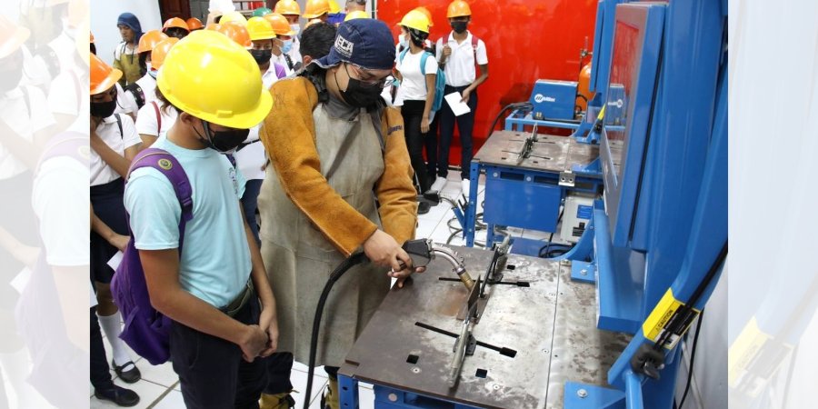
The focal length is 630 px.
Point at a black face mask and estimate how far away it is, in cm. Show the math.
Location: (224, 138)
Opposite edges: (199, 136), (246, 138)
Span in the image = √((246 − 199)² + (138 − 136)²) = 47 px
True span ≈ 11.3 cm
Distance = focal length × true span ÷ span in the image = 630 × 11.3 ÷ 47 = 151.5 cm
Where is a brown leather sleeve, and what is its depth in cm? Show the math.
Location: (306, 166)
Opposite edges: (274, 84), (348, 254)
Span in the image = √((348 − 274)² + (254 − 84)²) = 185 px
True span ≈ 48.8 cm
Distance = focal length × true span ÷ span in the image = 630 × 48.8 ÷ 185 = 166.2 cm
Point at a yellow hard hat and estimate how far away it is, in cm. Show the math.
Location: (214, 81)
Opposite edges: (168, 53), (268, 113)
Span in the image = √((268 − 168)² + (113 − 53)²) = 117 px
True span ≈ 26.8 cm
Distance = focal length × true span ÷ span in the image = 630 × 26.8 ÷ 117 = 144.3 cm
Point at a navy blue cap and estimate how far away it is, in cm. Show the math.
Location: (362, 45)
Opposite edges: (315, 61), (393, 40)
Span in the image = √((393 − 315)² + (61 − 40)²) = 81 px
True span ≈ 21.0 cm
Distance = focal length × true span ÷ span in the image = 630 × 21.0 ÷ 81 = 163.3 cm
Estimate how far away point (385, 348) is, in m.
1.51
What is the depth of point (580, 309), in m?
1.65
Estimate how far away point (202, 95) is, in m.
1.43
